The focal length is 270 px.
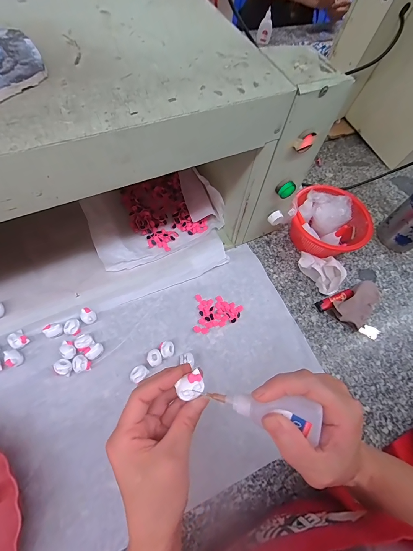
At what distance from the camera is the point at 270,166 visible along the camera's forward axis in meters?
0.359

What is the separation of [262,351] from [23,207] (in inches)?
14.66

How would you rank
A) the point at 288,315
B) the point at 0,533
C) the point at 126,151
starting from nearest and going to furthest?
1. the point at 126,151
2. the point at 0,533
3. the point at 288,315

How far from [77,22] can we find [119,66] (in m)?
0.095

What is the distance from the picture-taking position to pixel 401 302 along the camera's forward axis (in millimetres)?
496

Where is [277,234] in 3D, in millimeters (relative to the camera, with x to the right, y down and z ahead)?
(147, -85, 549)

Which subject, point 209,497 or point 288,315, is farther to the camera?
point 288,315

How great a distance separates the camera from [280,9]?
3.474ft

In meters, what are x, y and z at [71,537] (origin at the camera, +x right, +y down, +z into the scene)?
(-0.159, 0.308, 0.312)

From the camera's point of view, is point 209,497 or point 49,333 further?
point 49,333

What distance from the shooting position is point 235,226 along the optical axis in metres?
0.475

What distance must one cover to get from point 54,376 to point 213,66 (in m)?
0.442

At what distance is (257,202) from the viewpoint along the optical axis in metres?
0.420

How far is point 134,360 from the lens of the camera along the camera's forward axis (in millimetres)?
408

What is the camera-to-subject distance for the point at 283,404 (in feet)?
0.652

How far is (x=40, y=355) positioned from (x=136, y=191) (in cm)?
33.6

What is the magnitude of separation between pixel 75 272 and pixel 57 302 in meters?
0.055

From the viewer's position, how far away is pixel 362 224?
1.641ft

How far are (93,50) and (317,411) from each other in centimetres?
38.0

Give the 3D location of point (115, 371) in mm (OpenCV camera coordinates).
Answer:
(-136, 144, 398)

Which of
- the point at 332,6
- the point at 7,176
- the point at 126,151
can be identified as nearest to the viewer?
the point at 7,176

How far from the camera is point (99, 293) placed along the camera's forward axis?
0.441m

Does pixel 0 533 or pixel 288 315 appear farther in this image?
pixel 288 315
